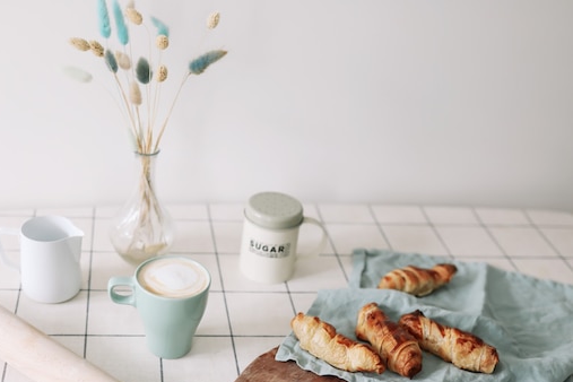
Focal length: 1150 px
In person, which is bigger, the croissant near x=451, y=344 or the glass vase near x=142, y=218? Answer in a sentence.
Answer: Measured along its longest side, the larger of the croissant near x=451, y=344 and the glass vase near x=142, y=218 is the glass vase.
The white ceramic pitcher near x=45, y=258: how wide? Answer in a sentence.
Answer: The physical width of the white ceramic pitcher near x=45, y=258 comes out to 0.3 ft.
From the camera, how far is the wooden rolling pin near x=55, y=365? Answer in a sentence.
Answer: The distance from the camera to the wooden rolling pin near x=55, y=365 is 4.3 ft.
